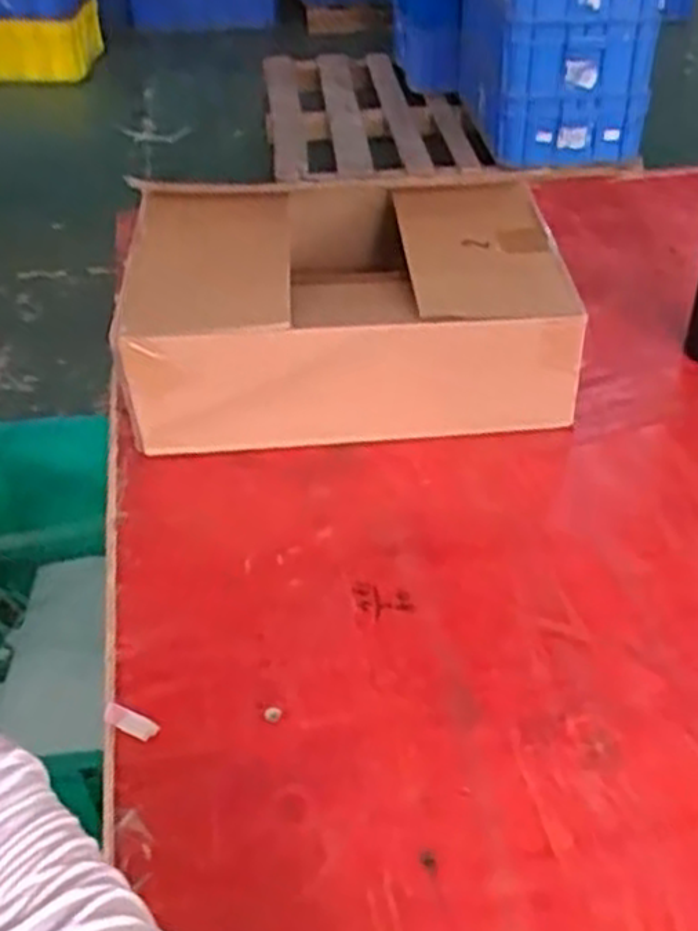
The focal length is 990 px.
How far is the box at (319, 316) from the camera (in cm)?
81.6
